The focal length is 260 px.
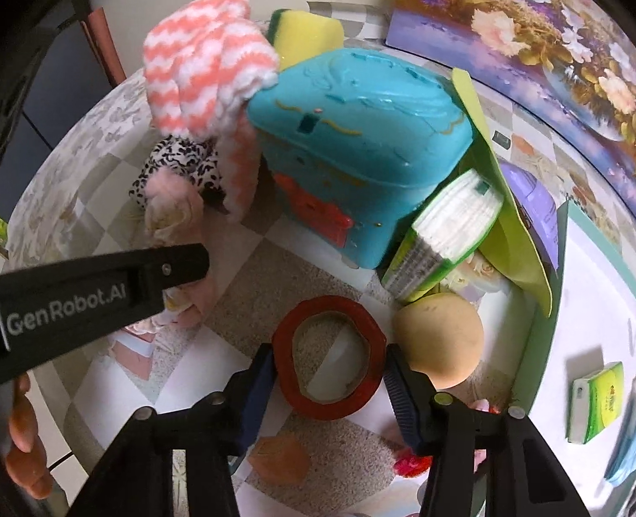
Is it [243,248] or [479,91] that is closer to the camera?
[243,248]

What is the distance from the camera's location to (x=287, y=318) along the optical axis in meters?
0.117

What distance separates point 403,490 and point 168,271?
0.517 ft

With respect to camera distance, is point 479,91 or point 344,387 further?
point 479,91

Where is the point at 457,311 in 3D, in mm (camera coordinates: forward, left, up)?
(114, -70, -25)

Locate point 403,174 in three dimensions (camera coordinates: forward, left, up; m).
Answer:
(0.066, -0.024, 0.024)

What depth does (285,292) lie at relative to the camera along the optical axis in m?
0.136

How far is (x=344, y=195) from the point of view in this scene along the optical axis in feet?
0.282

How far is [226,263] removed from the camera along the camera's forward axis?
0.144 meters

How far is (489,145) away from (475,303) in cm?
9.4

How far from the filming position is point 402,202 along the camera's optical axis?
7.6cm

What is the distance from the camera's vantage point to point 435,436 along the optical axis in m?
0.057

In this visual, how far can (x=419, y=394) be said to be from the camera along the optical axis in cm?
7.5

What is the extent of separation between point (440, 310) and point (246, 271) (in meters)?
0.106

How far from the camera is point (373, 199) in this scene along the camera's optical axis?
0.079 m

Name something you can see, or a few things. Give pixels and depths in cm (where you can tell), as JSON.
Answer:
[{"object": "yellow-green sponge", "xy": [305, 32]}, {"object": "flower painting", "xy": [553, 57]}, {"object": "red ring", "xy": [328, 357]}, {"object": "green folder", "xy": [511, 221], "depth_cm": 8.6}, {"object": "tissue pack", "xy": [448, 225], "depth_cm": 7.9}, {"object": "beige round sponge ball", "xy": [442, 340], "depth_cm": 10.9}]

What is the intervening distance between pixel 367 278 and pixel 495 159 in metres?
0.089
